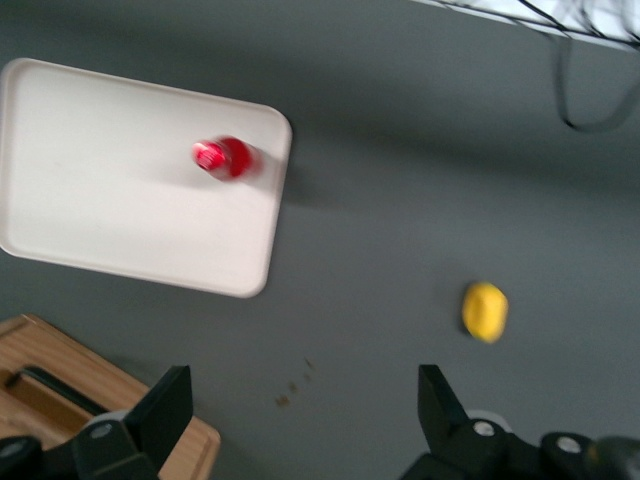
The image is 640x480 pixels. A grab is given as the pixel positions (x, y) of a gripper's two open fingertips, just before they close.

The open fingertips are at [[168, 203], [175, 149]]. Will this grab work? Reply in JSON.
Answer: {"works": false, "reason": "misses"}

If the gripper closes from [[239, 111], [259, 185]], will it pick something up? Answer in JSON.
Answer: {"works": false, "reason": "misses"}

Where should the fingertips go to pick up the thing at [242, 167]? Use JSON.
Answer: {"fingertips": [[217, 187], [230, 131]]}

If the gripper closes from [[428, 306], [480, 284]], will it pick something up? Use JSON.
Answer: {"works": false, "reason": "finger_hits_object"}

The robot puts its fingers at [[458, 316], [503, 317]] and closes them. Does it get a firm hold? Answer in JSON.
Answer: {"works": true}

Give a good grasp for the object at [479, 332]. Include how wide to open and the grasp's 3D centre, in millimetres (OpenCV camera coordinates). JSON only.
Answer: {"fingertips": [[456, 320], [507, 297]], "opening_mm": 84, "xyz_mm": [234, 102, 569]}

